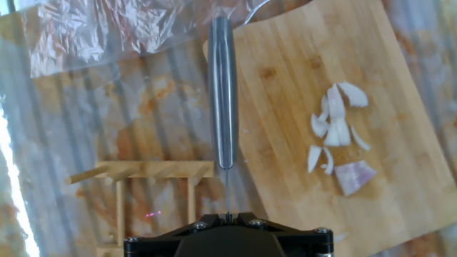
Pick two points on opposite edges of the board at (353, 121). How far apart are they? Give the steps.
Actual size ≈ 23.5 cm
Endpoints: (247, 164), (418, 96)
Size in pixels = sqrt((418 - 247)^2 + (164 - 96)^2) = 184 px
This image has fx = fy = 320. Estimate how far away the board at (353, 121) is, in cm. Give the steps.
Depth = focal length * actual size / size in pixels = 320 * 23.5 / 184 = 40.9 cm
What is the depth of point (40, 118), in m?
0.449
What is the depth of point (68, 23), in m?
0.443
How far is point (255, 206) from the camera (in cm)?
43.7
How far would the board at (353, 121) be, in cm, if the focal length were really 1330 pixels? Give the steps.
Depth = focal length * actual size / size in pixels = 1330 * 23.5 / 184 = 169.9 cm
